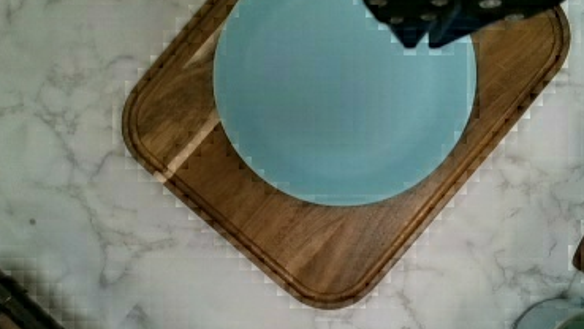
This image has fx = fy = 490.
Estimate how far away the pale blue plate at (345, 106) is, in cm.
47.5
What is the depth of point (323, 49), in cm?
48.6
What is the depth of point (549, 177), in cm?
48.8
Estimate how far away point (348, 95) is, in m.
0.482
